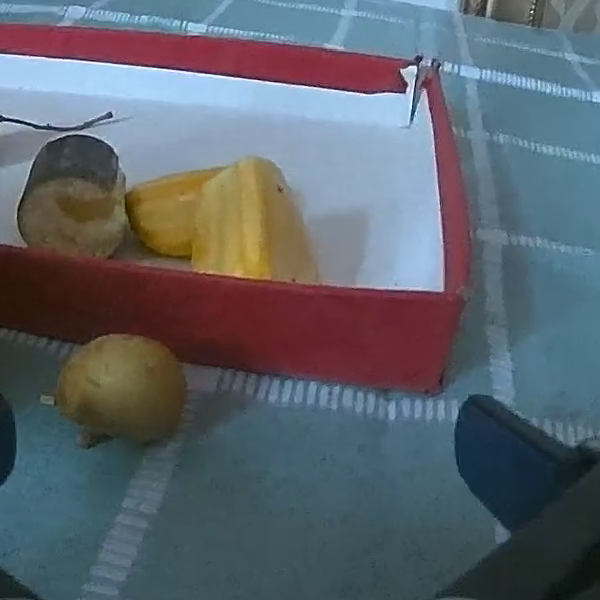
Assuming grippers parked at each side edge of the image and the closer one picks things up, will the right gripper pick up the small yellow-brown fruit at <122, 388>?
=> no
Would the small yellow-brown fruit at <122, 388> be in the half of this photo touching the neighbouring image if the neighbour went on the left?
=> yes
